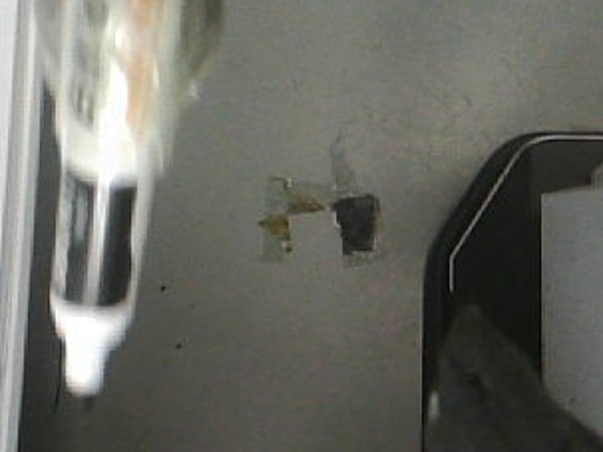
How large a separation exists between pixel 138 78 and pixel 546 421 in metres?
0.07

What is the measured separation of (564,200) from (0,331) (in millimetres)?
562

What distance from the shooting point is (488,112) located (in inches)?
44.05

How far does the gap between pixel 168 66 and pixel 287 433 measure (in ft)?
3.21

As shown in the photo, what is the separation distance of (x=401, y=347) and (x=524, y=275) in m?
0.19

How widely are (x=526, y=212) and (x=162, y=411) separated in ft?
1.46

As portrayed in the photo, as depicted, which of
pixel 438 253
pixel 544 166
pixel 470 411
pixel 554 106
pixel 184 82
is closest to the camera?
pixel 470 411

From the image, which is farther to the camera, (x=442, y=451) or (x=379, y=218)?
(x=379, y=218)

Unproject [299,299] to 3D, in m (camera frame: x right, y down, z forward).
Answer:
(-0.003, 0.082, 1.095)

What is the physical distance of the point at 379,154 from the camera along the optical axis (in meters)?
1.12

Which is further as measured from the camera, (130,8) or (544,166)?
(544,166)

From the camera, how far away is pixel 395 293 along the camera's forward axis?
3.585 feet

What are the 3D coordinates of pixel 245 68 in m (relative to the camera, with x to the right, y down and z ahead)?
(-0.065, -0.184, 1.136)

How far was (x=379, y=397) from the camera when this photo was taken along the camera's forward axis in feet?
3.53

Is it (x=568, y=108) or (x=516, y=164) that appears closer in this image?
(x=516, y=164)

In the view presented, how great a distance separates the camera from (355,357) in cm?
108.4

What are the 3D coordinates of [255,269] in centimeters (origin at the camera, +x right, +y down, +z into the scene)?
(-5.1, 4.9, 110.2)

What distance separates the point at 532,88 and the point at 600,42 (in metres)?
0.09

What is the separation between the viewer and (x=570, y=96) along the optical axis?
1118 mm

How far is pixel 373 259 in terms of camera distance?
1.10 m

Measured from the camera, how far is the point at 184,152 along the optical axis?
3.686 feet

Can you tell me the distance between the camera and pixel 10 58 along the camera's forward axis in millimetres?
447

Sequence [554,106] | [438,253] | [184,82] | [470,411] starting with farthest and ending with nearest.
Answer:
[554,106] → [438,253] → [184,82] → [470,411]
